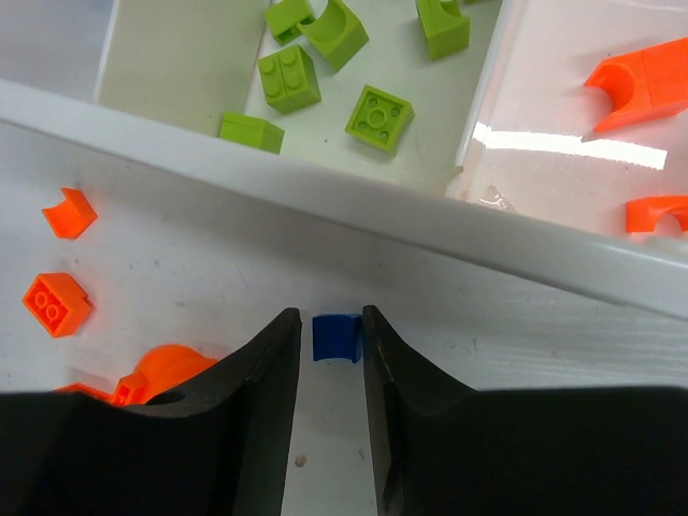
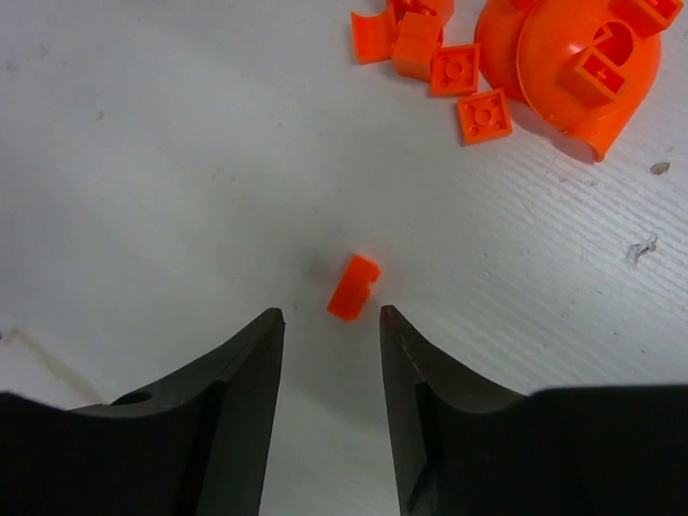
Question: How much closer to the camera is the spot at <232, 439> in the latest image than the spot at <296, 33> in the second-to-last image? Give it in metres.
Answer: 0.067

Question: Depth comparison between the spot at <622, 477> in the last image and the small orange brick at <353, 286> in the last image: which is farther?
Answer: small orange brick at <353, 286> in the last image

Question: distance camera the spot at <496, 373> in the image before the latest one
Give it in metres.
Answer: 0.141

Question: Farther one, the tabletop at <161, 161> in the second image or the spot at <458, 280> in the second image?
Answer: tabletop at <161, 161> in the second image

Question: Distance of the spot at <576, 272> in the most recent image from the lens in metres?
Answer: 0.143

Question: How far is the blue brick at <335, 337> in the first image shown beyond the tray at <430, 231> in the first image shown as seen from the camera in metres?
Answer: 0.095

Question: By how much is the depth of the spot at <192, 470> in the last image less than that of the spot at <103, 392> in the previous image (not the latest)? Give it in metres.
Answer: 0.124

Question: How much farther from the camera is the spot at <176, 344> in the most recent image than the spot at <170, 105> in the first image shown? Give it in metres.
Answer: 0.056

